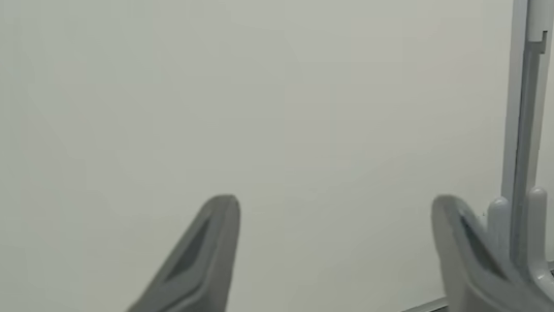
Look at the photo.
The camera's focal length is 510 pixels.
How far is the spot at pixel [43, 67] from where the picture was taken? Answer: Approx. 58 centimetres
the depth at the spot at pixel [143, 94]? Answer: Approx. 61 centimetres
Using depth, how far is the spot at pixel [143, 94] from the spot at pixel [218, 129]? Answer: Approx. 9 centimetres
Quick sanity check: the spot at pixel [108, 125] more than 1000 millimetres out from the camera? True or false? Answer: False
